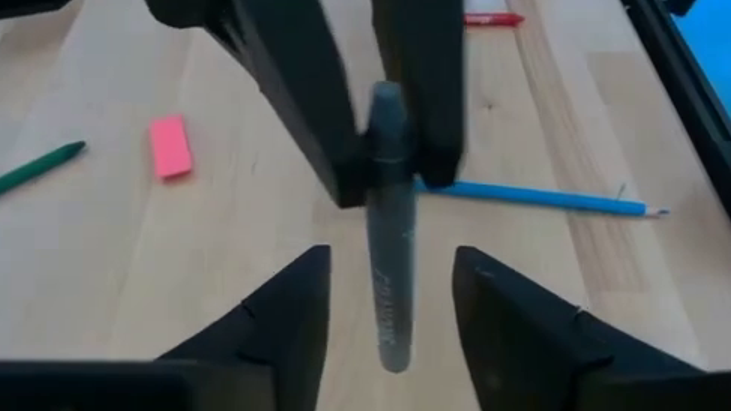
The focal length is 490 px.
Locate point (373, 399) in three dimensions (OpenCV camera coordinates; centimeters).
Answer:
(0.3, 8.7, 22.1)

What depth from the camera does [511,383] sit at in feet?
0.252

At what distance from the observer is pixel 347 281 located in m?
0.250

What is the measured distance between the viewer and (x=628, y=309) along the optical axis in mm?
246

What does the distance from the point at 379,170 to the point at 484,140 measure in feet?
0.810

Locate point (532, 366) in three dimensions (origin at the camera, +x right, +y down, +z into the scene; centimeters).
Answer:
(2.3, 2.3, 7.0)

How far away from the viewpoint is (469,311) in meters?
0.095

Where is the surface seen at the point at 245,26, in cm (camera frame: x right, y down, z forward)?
(-1.7, -2.6, 6.8)

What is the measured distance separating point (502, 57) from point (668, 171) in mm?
130

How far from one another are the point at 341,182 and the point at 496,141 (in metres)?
0.255

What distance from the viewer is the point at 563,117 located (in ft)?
1.030

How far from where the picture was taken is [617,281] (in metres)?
0.254

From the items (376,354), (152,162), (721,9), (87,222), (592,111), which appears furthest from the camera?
(721,9)

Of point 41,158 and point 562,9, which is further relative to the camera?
point 562,9

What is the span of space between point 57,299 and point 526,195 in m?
0.253

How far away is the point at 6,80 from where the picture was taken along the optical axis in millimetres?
321

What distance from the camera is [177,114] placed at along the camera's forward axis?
12.10 inches

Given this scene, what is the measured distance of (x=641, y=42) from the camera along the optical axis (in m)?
0.363

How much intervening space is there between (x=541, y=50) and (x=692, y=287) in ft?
0.609

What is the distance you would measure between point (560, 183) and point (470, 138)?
0.193 feet

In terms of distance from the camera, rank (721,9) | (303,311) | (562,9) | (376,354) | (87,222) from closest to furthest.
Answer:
(303,311) → (376,354) → (87,222) → (562,9) → (721,9)

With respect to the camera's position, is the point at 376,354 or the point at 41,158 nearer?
the point at 376,354
